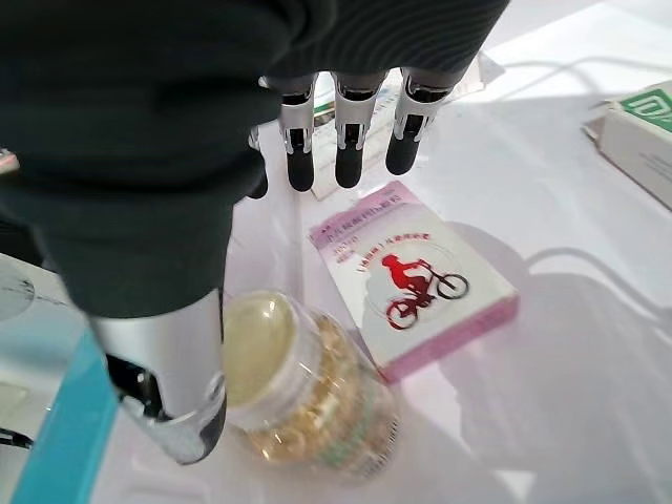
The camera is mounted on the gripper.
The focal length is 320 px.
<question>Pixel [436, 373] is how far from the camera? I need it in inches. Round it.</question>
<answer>6 in</answer>
